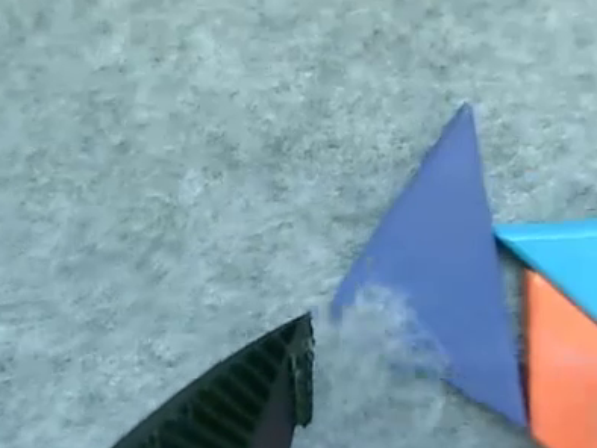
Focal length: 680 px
1. depth from camera for the surface at (215, 413)
approx. 10 centimeters
2. What's the as-the-crow-flies distance from the surface at (320, 61) to the surface at (440, 291)?
approx. 5 centimeters
3. Camera-to-dark blue triangle at (441, 270) range?
approx. 13 centimeters
4. How far is the surface at (17, 338) from where the picture was taken?
approx. 15 centimeters
5. Measure how far the dark blue triangle at (441, 270) and the surface at (215, 413) are from each other.
approx. 5 centimeters
6. Now find how far the surface at (218, 339) is from the surface at (17, 338).
approx. 4 centimeters
7. Checking: how far is the surface at (73, 53) from my camera right now?
approx. 14 centimeters
